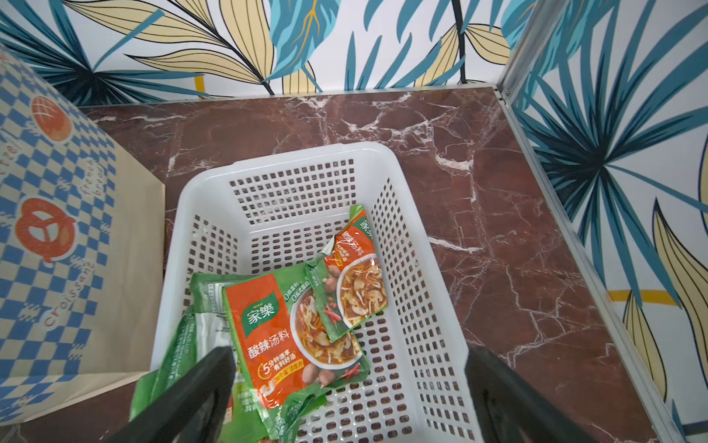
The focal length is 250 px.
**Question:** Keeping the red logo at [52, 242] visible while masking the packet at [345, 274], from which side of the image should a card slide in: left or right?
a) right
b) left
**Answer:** a) right

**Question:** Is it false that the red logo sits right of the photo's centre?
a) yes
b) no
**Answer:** a) yes

